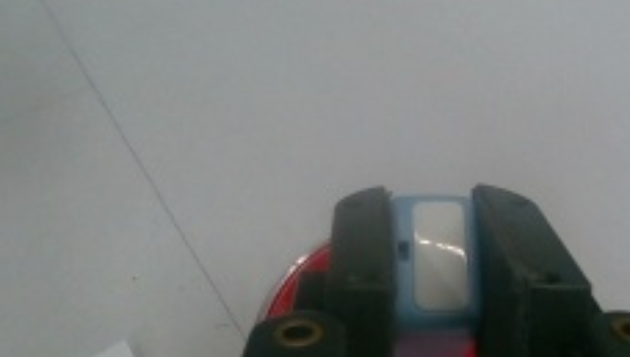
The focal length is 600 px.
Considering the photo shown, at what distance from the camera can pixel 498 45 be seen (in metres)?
0.234

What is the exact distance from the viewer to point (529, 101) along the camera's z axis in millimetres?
216

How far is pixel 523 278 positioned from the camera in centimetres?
7.2

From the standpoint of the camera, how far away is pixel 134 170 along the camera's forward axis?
207 mm

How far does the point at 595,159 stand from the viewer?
0.199 metres

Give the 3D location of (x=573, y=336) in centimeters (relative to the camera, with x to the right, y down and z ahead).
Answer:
(3.2, 2.0, 7.1)

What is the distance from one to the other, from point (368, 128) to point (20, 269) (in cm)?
11.8

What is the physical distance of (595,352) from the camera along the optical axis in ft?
0.213

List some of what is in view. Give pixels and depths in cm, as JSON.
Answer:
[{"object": "blue stamp", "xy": [435, 275], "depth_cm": 9.0}]

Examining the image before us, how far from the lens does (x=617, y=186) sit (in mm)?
192

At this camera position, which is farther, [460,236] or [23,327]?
[23,327]

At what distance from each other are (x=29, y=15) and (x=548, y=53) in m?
0.208

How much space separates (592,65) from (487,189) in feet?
0.517

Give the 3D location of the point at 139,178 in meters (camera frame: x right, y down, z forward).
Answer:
(-0.057, 0.000, 0.204)

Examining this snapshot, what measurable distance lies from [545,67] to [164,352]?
0.169m

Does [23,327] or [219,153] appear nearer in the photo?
[23,327]

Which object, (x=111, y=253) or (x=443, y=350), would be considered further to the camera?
(x=111, y=253)

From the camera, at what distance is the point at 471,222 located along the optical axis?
93 millimetres
